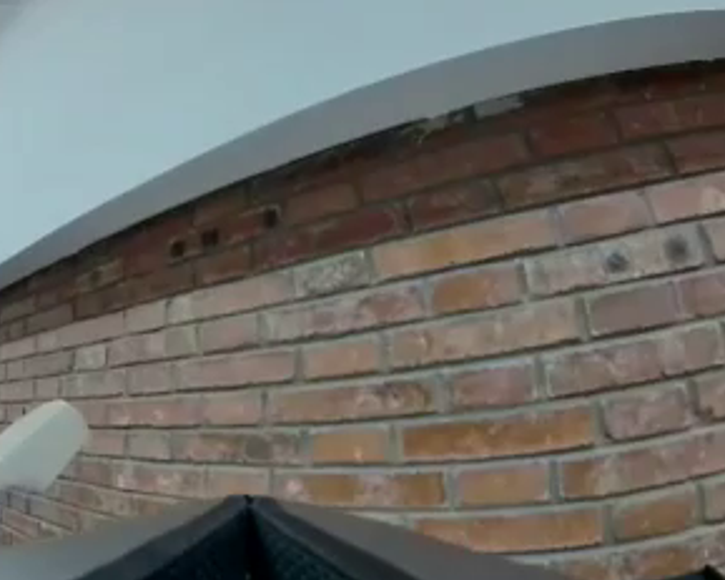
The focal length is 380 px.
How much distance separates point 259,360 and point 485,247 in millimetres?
352

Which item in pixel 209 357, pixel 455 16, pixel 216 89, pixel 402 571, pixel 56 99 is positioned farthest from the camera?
pixel 56 99

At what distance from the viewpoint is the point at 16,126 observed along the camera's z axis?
0.702 meters

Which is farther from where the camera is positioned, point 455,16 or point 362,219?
point 362,219

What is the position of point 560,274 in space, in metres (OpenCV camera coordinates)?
(0.245, -0.020, 0.473)

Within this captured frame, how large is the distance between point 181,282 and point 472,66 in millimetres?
551

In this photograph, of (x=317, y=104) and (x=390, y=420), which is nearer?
(x=317, y=104)

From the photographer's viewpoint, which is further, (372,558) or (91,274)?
(91,274)

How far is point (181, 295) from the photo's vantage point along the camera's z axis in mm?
614

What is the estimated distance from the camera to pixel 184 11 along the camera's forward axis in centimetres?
55.4

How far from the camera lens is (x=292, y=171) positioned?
60.2 centimetres

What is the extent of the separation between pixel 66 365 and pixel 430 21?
930 mm

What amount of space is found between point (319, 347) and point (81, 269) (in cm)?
62.1

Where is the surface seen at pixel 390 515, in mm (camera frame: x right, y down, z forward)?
(48, 287, 454)

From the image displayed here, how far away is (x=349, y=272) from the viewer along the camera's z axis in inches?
21.35

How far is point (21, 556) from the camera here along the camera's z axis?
0.045 m

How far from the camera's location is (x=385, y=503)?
46.0 cm

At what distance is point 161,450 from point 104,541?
0.615m

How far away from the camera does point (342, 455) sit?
0.488 m

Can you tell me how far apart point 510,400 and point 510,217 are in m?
0.227

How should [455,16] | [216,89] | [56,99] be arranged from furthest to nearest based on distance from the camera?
[56,99], [216,89], [455,16]

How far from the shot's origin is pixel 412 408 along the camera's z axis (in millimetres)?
482

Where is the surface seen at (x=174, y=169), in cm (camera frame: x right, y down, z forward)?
(-26.4, -18.2, 49.3)
